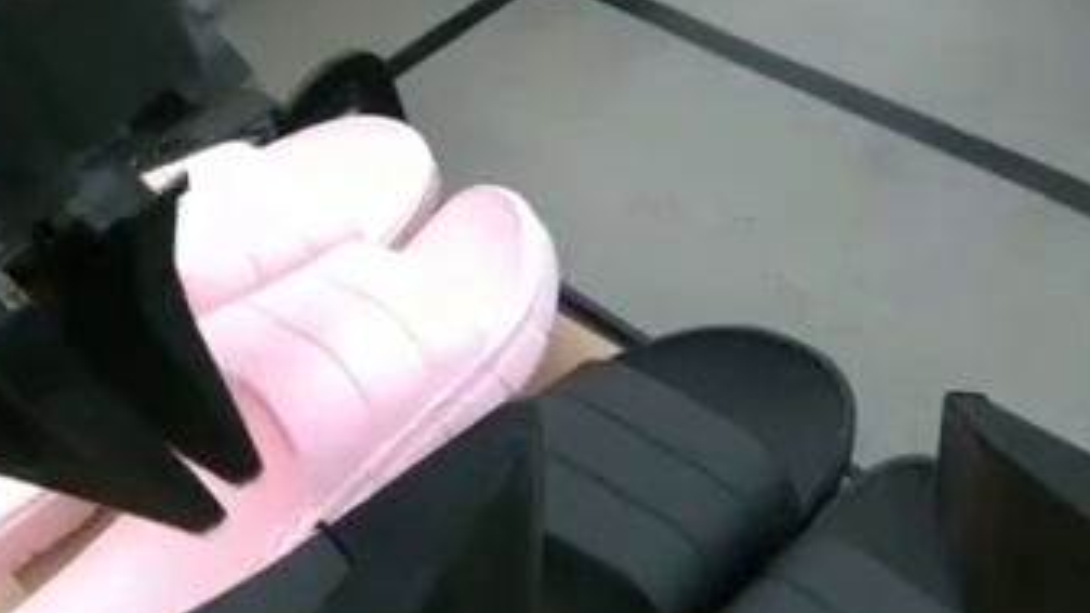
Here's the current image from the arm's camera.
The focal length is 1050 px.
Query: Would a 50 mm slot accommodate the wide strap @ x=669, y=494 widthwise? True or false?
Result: false
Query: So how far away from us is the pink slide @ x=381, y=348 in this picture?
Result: From where the picture was taken, the pink slide @ x=381, y=348 is about 33.7 cm away.
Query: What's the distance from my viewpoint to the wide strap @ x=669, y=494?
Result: The estimated depth of the wide strap @ x=669, y=494 from the camera is 29.9 cm.
